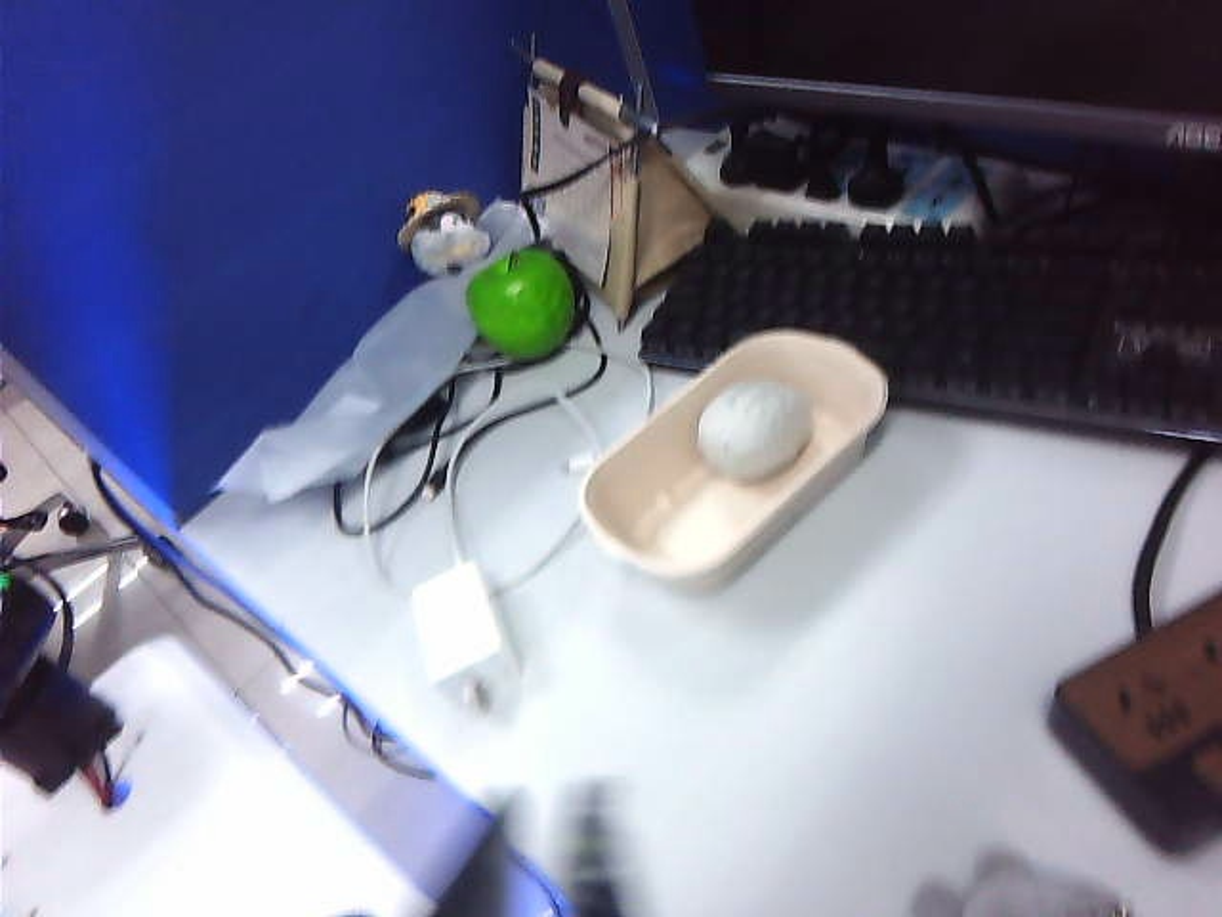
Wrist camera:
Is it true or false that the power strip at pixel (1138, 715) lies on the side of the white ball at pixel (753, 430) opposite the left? true
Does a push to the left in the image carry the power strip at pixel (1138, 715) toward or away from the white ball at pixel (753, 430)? toward
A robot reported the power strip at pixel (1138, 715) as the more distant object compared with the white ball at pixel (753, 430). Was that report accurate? no
